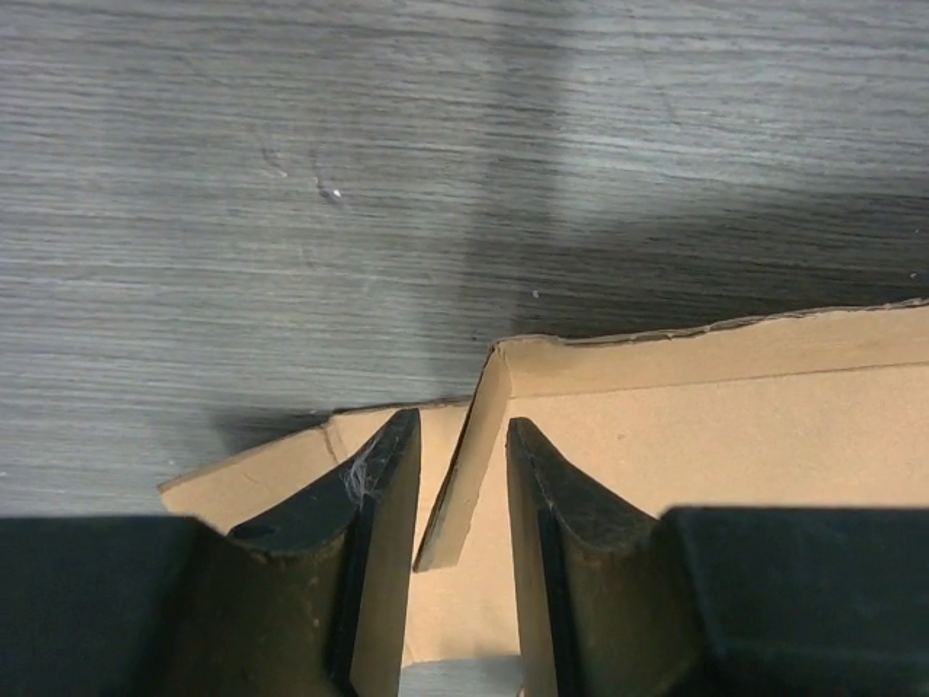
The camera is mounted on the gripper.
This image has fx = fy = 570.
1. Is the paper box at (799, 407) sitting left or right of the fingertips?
right
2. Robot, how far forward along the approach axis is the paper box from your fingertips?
approximately 2.9 centimeters
